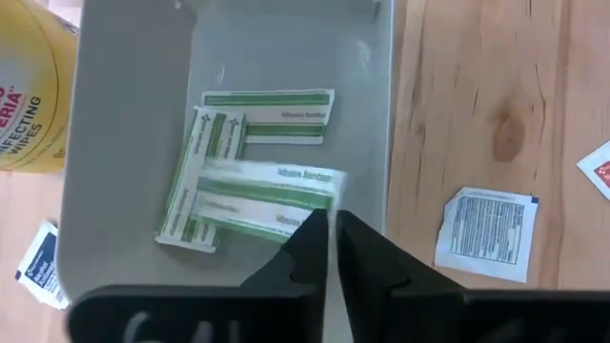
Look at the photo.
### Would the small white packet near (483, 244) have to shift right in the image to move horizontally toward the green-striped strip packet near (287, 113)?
no

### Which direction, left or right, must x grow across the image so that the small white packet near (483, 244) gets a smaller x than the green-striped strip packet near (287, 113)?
left

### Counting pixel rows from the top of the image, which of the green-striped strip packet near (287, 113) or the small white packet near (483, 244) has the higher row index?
the small white packet

